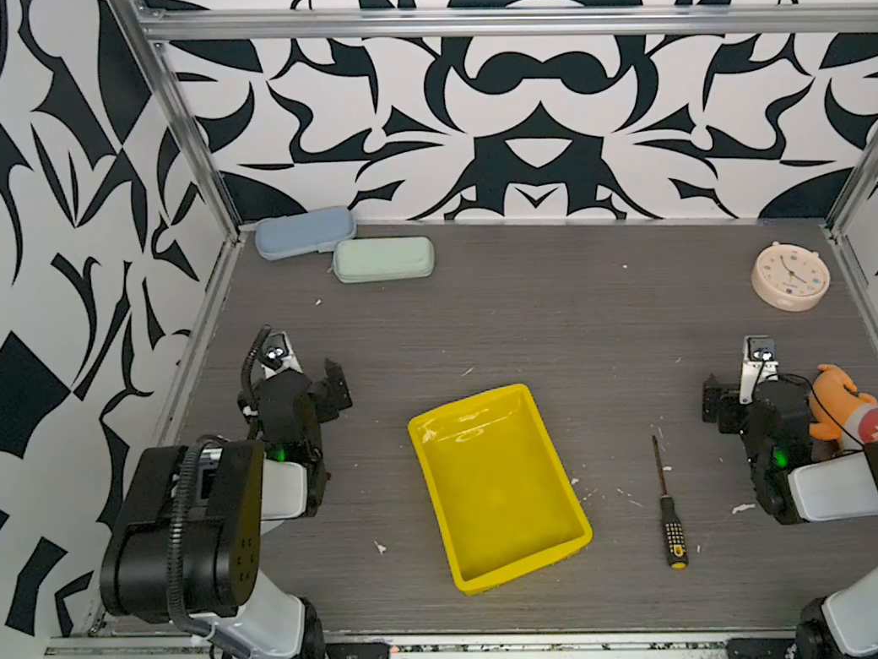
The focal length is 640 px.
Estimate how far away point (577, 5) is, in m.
0.95
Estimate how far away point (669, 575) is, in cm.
82.5
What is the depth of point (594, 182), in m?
1.22
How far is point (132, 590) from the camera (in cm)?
44.8
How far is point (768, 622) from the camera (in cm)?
79.4
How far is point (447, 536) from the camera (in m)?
0.79
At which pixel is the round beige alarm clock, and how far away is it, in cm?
(786, 277), 112.4 cm
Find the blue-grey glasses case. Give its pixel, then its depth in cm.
(276, 237), 118.3 cm
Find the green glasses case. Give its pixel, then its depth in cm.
(395, 258), 114.5 cm
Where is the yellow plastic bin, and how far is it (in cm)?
(502, 504), 91.5 cm
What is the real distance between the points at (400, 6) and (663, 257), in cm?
62.2
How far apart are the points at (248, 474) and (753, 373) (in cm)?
61.9
